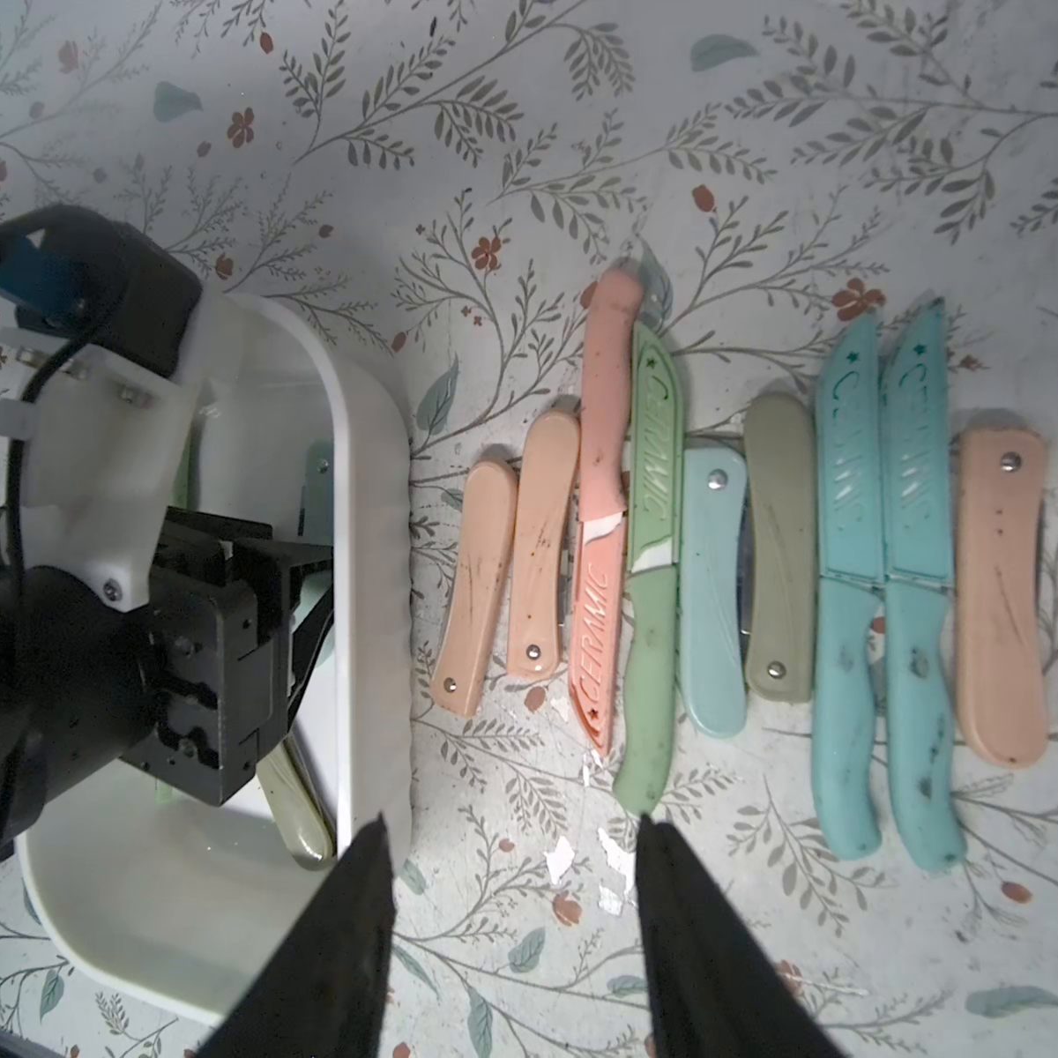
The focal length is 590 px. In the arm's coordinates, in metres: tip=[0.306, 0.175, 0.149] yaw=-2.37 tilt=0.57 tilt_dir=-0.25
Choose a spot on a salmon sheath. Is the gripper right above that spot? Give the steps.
Salmon sheath: at (596, 640)
Where the gripper would land: (639, 671)
Gap right in the image ≈ -0.017 m
Gap up in the image ≈ 0.010 m
Image right, in the arm's axes = (cos(yaw), sin(yaw)) = (cos(-2.37), sin(-2.37)) = (-0.717, -0.697)
Image up, in the arm's axes = (-sin(yaw), cos(yaw)) = (0.697, -0.717)
Move = gap right * image right + gap up * image up = -0.017 * (-0.717, -0.697) + 0.010 * (0.697, -0.717) = (0.019, 0.005) m
Goal = tip + move = (0.306, 0.175) + (0.019, 0.005) = (0.325, 0.180) m
Length of the move = sqrt(0.019^2 + 0.005^2) = 0.01965 m
Lined up (within 0.02 m)? 0.01965 < 0.02, so yes
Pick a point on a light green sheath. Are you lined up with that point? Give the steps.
Light green sheath: at (654, 458)
Where the gripper would land: (639, 671)
Gap right in the image ≈ 0.005 m
Gap up in the image ≈ 0.074 m
Image right, in the arm's axes = (cos(yaw), sin(yaw)) = (cos(-2.37), sin(-2.37)) = (-0.717, -0.697)
Image up, in the arm's axes = (-sin(yaw), cos(yaw)) = (0.697, -0.717)
Move = gap right * image right + gap up * image up = 0.005 * (-0.717, -0.697) + 0.074 * (0.697, -0.717) = (0.048, -0.057) m
Goal = tip + move = (0.306, 0.175) + (0.048, -0.057) = (0.354, 0.118) m
Length of the move = sqrt(0.048^2 + (-0.057)^2) = 0.075 m
Lined up (within 0.02 m)? 0.075 >= 0.02, so no
